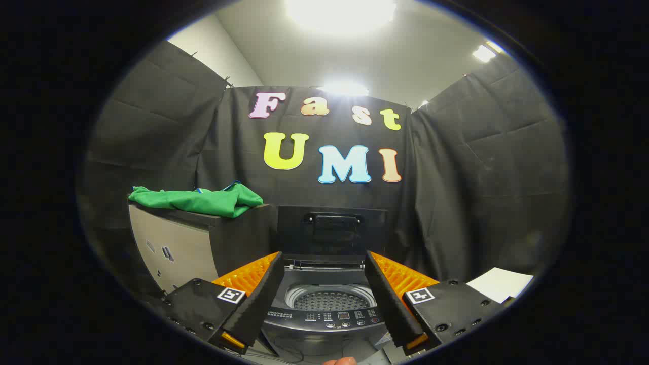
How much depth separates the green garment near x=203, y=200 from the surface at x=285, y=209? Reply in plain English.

That's about 28.3 centimeters.

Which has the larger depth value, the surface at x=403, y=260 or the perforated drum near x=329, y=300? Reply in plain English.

The farther one is the surface at x=403, y=260.

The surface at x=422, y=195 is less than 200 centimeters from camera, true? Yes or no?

yes

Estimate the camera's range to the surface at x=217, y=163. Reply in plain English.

89.0 centimeters, roughly.

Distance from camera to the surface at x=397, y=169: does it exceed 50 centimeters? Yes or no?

yes

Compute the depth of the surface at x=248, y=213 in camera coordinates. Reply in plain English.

The camera is 32.3 centimeters from the surface at x=248, y=213.

